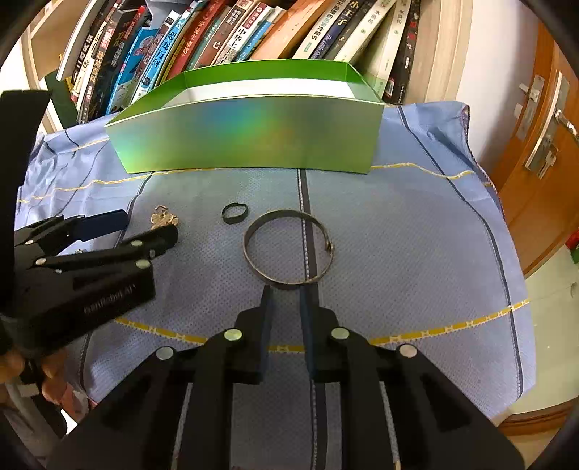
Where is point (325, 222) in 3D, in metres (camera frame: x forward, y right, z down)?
(0.161, 0.029, -0.009)

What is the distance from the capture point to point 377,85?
0.281 meters

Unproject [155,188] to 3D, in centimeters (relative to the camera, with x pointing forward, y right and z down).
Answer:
(19.3, -13.2, -4.8)

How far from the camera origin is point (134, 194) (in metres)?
0.190

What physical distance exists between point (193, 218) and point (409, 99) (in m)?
0.374

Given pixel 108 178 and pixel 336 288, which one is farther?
pixel 108 178

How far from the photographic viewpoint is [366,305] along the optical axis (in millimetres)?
121

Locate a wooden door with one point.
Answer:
(543,145)

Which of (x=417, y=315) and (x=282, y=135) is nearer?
(x=417, y=315)

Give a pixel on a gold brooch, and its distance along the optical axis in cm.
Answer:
[164, 219], 15.4 cm

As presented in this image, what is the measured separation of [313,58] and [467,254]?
33.2 cm

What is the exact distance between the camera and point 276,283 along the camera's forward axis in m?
0.133

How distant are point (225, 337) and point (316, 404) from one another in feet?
0.207

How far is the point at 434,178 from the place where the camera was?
191 mm

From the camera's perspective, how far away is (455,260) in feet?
0.430

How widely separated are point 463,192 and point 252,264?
0.221 m

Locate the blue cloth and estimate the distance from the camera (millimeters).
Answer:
(416, 235), 148 millimeters

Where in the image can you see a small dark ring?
(234, 212)

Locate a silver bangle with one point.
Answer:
[288, 250]

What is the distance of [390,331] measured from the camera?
0.109 m

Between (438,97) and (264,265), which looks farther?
(438,97)

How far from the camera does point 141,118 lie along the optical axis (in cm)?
15.3

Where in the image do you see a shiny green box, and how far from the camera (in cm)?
(250, 136), 17.2 cm
